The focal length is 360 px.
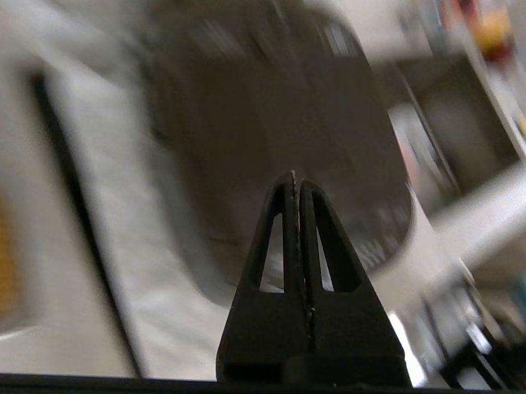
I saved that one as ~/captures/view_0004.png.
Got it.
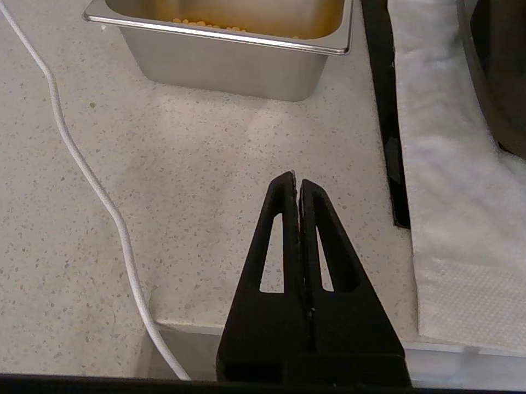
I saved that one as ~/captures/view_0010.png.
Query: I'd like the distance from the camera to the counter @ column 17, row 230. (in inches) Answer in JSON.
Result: {"estimate_in": 11.9}
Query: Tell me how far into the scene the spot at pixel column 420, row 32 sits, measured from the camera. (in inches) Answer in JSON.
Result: {"estimate_in": 19.3}
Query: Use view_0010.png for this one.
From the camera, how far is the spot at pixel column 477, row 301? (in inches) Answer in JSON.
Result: {"estimate_in": 11.6}
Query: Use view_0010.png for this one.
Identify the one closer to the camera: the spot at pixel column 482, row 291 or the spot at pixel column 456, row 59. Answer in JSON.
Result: {"estimate": "spot at pixel column 482, row 291"}
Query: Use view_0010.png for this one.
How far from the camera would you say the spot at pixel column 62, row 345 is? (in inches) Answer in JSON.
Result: {"estimate_in": 10.1}
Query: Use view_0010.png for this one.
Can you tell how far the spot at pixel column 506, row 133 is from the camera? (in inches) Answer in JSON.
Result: {"estimate_in": 13.3}
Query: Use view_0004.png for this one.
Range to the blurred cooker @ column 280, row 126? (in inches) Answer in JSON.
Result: {"estimate_in": 14.1}
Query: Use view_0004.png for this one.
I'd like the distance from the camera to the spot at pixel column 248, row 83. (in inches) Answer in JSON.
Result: {"estimate_in": 14.2}
